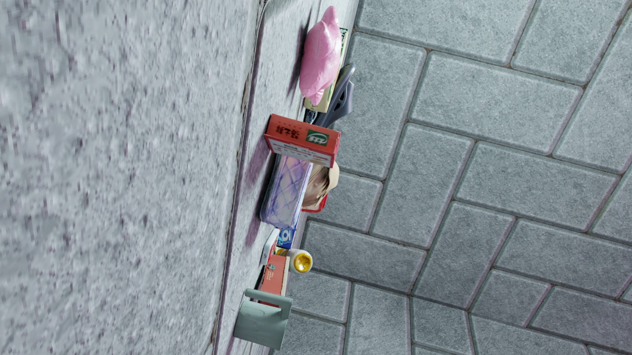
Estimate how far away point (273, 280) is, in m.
1.124
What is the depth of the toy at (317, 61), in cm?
86.1
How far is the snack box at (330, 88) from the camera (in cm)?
117.3
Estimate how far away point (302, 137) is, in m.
0.706
